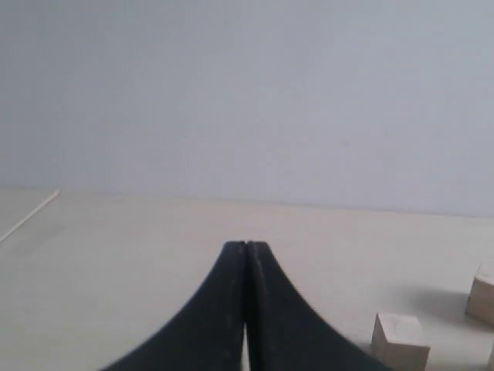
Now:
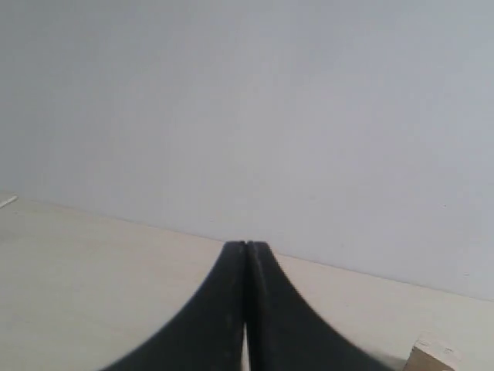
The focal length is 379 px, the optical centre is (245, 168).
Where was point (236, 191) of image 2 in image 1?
[264, 154]
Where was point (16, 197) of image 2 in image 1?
[56, 193]
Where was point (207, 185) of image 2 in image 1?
[234, 153]
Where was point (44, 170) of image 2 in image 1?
[76, 163]
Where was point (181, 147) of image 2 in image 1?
[202, 119]
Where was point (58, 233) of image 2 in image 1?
[100, 221]
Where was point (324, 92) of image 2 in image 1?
[339, 35]
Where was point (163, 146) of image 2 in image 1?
[184, 121]
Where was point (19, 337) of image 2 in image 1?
[79, 320]
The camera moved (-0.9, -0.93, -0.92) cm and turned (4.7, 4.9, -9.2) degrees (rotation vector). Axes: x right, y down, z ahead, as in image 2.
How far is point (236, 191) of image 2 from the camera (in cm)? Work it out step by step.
Same point in image 1: (264, 154)
Lens distortion: small
Corrected for the turn = (264, 154) rotated by (-4.7, -4.9, 9.2) degrees = (231, 186)
Parallax in x = 231 - 236 = -5 px, too small to triangulate
Estimated depth ~ 66.4 cm
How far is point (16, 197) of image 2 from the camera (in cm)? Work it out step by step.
Same point in image 1: (56, 193)
Lens distortion: small
Corrected for the turn = (56, 193) rotated by (-4.7, -4.9, 9.2) degrees = (8, 191)
Parallax in x = 8 - 16 = -8 px, too small to triangulate
Estimated depth ~ 67.7 cm
